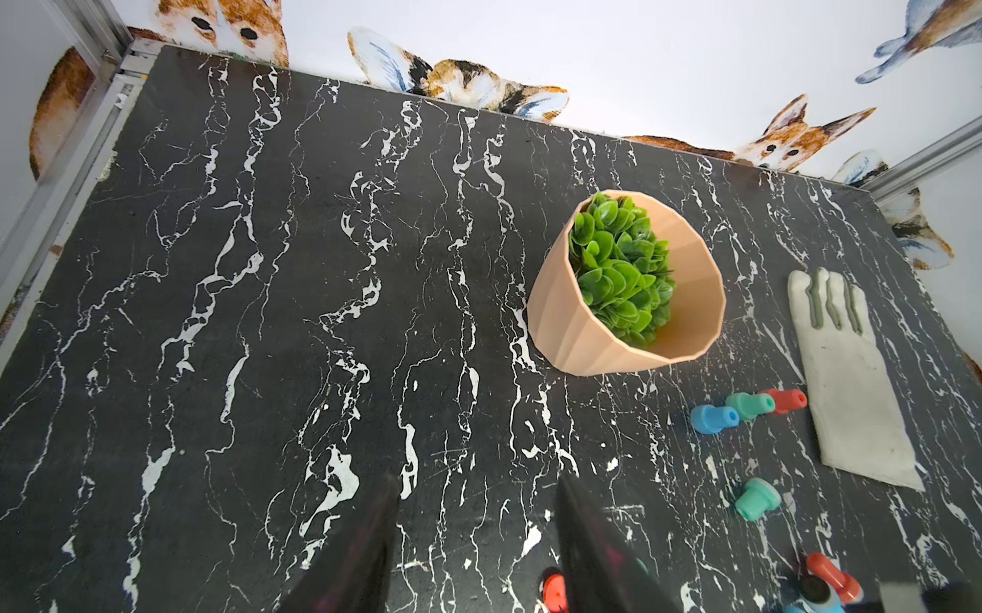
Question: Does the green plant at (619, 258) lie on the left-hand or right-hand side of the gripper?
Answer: Right, as far as I can tell.

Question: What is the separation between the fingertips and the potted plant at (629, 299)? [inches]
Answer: Estimated at 7.8 in.

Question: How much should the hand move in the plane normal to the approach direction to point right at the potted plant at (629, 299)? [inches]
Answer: Move 4.3 in right and 1.0 in down.

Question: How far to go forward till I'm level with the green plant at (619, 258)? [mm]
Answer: 167 mm more.

